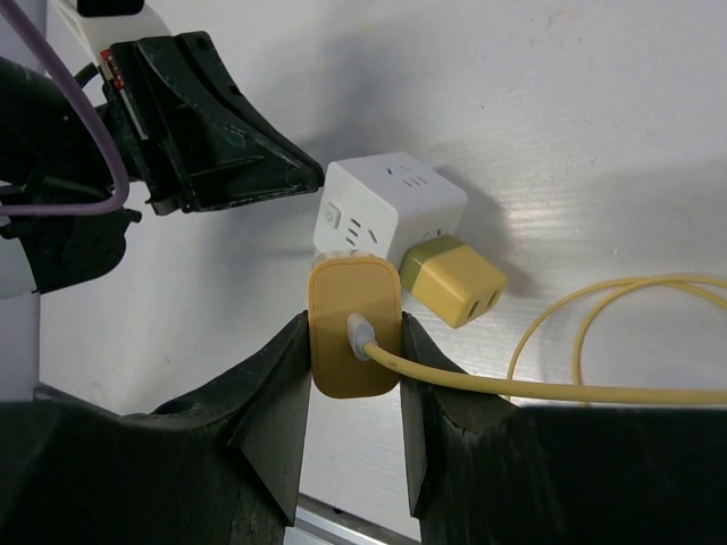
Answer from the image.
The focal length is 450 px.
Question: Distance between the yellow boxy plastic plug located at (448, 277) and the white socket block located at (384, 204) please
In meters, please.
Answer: 0.05 m

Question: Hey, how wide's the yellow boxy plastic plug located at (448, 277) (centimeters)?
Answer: 5 cm

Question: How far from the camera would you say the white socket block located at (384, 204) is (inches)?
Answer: 9 in

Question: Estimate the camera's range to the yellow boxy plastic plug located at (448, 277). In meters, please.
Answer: 0.23 m

